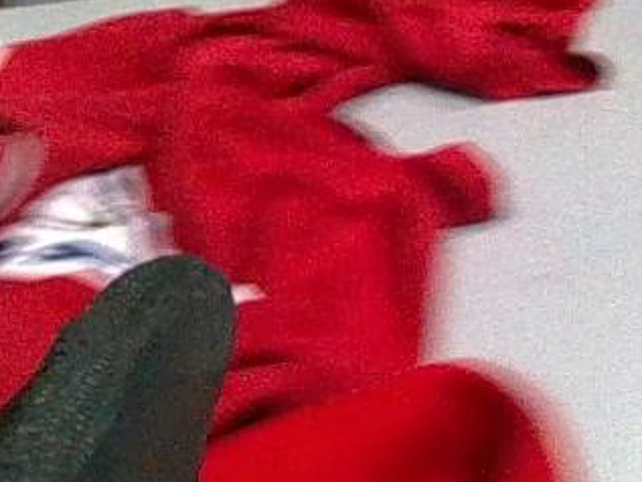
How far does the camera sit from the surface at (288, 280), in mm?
280 mm

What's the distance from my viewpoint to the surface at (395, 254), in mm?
301 mm

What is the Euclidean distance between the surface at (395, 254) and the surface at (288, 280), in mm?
44 mm

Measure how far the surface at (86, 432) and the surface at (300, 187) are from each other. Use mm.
267 mm

